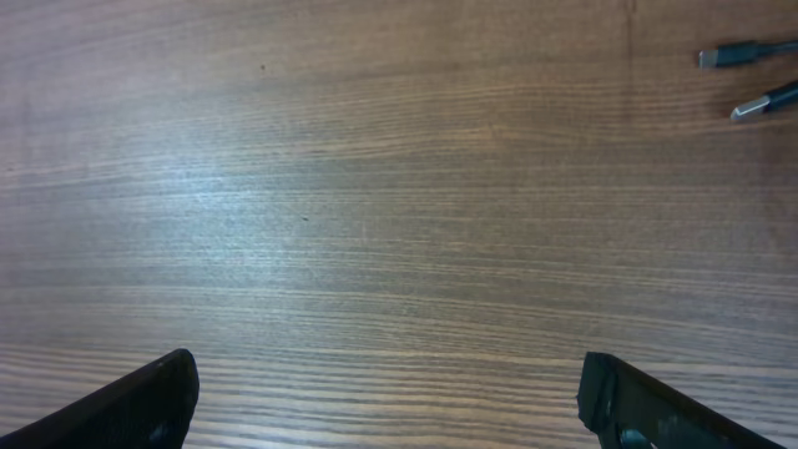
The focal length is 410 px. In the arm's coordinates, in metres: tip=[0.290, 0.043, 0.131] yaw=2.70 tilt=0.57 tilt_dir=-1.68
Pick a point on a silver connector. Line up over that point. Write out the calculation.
Silver connector: pixel (749, 110)
Spot straight below the gripper: (445, 309)
Offset right in the image ≈ 0.152 m
Offset up in the image ≈ 0.102 m
Image right, in the arm's axes = (cos(yaw), sin(yaw)) = (cos(2.70), sin(2.70)) = (-0.904, 0.427)
Image up, in the arm's axes = (-sin(yaw), cos(yaw)) = (-0.427, -0.904)
Move = offset right × image right + offset up × image up = 0.152 × (-0.904, 0.427) + 0.102 × (-0.427, -0.904) = (-0.181, -0.027) m
Target = tip + move = (0.290, 0.043) + (-0.181, -0.027) = (0.109, 0.016) m
Length of the move = √((-0.181)² + (-0.027)²) = 0.183 m
Already lined up (within 0.02 m)? 0.183 ≥ 0.02, so no
